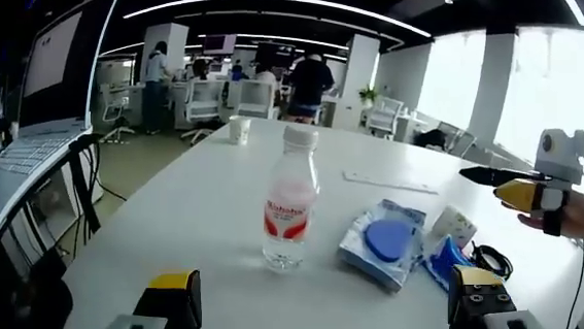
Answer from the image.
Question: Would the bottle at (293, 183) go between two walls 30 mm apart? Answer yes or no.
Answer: No.

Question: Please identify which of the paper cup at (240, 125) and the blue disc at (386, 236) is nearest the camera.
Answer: The blue disc.

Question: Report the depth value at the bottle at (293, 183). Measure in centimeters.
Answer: Around 20.4 cm.

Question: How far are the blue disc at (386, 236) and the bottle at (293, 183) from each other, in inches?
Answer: Around 8.5 in.

